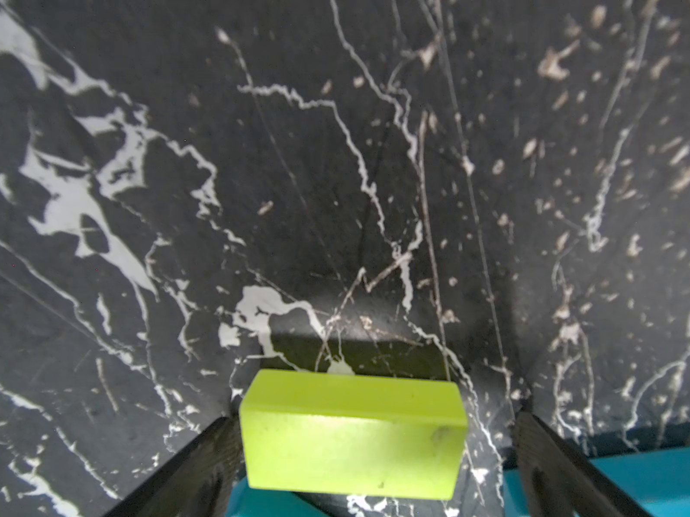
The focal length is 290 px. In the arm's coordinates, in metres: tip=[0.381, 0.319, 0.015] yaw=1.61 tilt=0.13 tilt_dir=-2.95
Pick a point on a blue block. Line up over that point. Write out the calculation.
Blue block: pixel (666, 485)
Where the gripper would land: (381, 429)
Gap right in the image: about 0.089 m
Gap up in the image: about -0.009 m
Image right, in the arm's axes = (cos(yaw), sin(yaw)) = (cos(1.61), sin(1.61)) = (-0.039, 0.999)
Image up, in the arm's axes = (-sin(yaw), cos(yaw)) = (-0.999, -0.039)
Move = gap right * image right + gap up * image up = 0.089 * (-0.039, 0.999) + (-0.009) * (-0.999, -0.039) = (0.006, 0.089) m
New position = tip + move = (0.381, 0.319) + (0.006, 0.089) = (0.387, 0.408) m
Distance to move = sqrt(0.006^2 + 0.089^2) = 0.089 m
Already lined up (within 0.02 m)? 0.089 >= 0.02, so no
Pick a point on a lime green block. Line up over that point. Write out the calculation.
Lime green block: pixel (335, 433)
Where the gripper would land: (381, 429)
Gap right in the image: about -0.012 m
Gap up in the image: about 0.013 m
Image right, in the arm's axes = (cos(yaw), sin(yaw)) = (cos(1.61), sin(1.61)) = (-0.039, 0.999)
Image up, in the arm's axes = (-sin(yaw), cos(yaw)) = (-0.999, -0.039)
Move = gap right * image right + gap up * image up = -0.012 * (-0.039, 0.999) + 0.013 * (-0.999, -0.039) = (-0.013, -0.012) m
New position = tip + move = (0.381, 0.319) + (-0.013, -0.012) = (0.368, 0.307) m
Distance to move = sqrt((-0.013)^2 + (-0.012)^2) = 0.018 m
Already lined up (within 0.02 m)? 0.018 < 0.02, so yes
